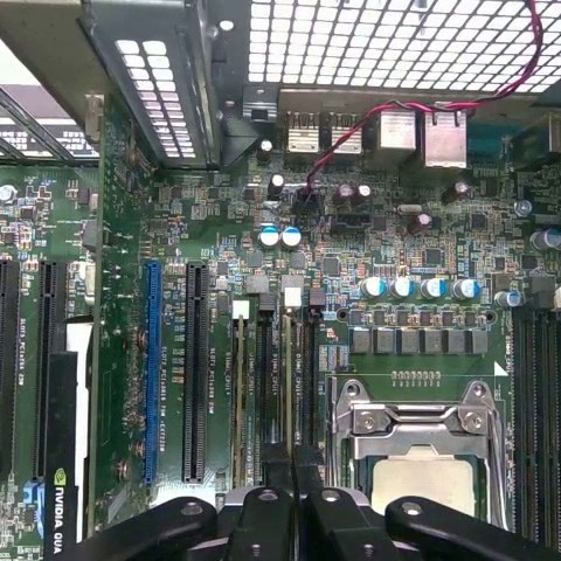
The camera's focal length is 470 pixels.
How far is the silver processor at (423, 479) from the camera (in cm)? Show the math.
Physical size ≈ 4.4 cm
Edge pixels: (372, 478), (474, 481)
Size in pixels = sqrt((474 - 372)^2 + (481 - 478)^2) = 102 px
Depth = focal length * physical size / size in pixels = 470 * 4.4 / 102 = 20.3 cm
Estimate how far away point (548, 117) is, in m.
0.186
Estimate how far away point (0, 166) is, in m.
0.201
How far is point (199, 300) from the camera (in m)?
0.196
